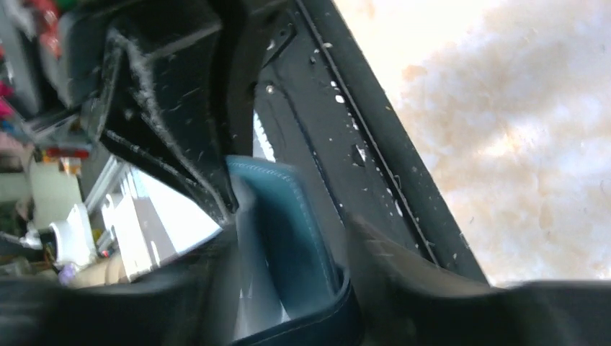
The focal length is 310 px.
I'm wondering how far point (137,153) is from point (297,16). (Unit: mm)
285 mm

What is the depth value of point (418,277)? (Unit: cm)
7.6 cm

